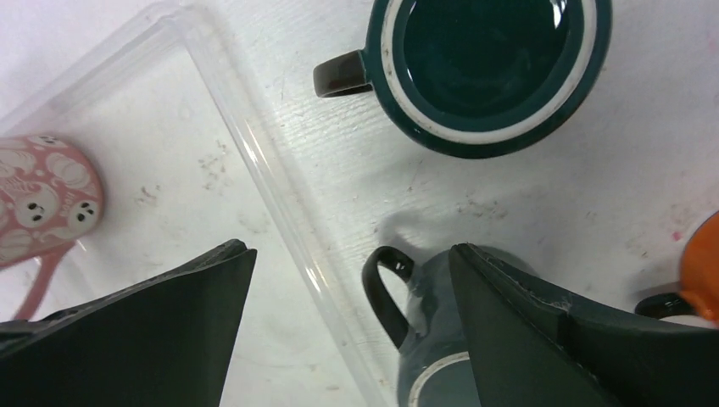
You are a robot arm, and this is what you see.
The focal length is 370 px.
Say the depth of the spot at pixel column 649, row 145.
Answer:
roughly 192 mm
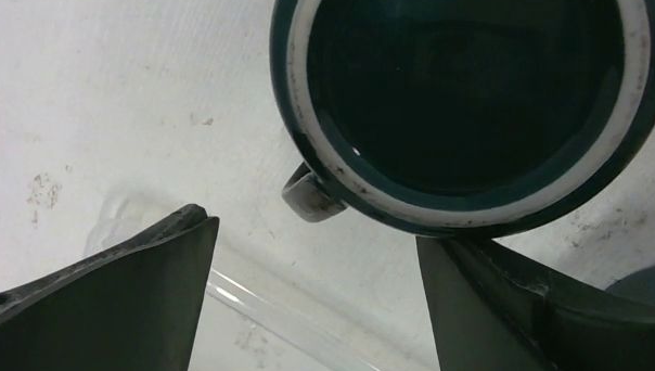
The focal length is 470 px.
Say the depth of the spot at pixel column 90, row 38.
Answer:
roughly 208 mm
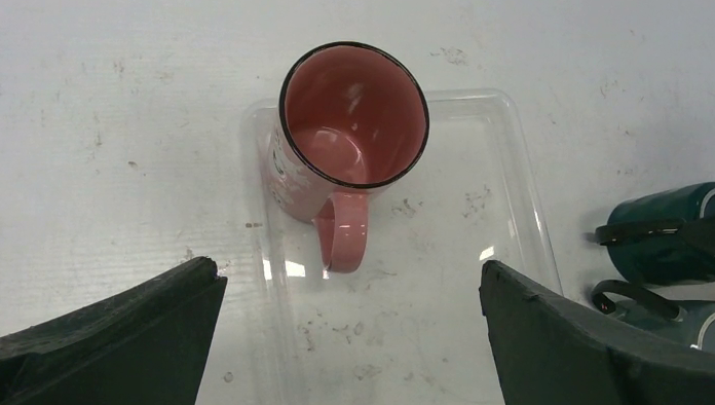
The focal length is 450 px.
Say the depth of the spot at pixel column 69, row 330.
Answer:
roughly 84 mm
